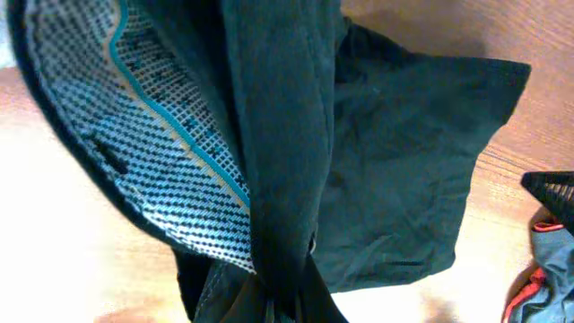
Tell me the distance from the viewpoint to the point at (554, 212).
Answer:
Along the camera's viewing axis, the point at (554, 212) is 10.8 in out.
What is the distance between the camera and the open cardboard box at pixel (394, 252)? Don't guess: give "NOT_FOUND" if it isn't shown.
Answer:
NOT_FOUND
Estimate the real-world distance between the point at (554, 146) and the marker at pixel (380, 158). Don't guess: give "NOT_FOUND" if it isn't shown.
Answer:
NOT_FOUND
